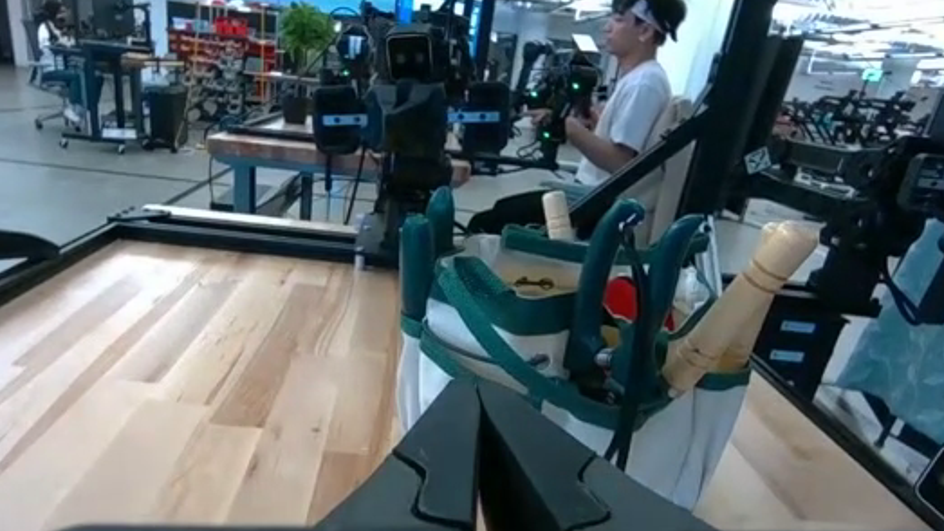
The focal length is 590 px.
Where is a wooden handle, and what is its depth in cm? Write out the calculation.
Location: (786, 248)
Opposite edges: (670, 385), (800, 225)
Size in pixels = √((800 - 670)² + (385 - 225)²) = 206 px
Physical size ≈ 10.1 cm
Depth = focal length · physical size / size in pixels = 590 · 10.1 / 206 = 28.9 cm
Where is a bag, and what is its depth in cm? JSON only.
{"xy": [500, 320], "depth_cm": 32.7}
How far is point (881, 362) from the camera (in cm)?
213.5
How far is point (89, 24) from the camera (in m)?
4.644
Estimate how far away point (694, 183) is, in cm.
72.2
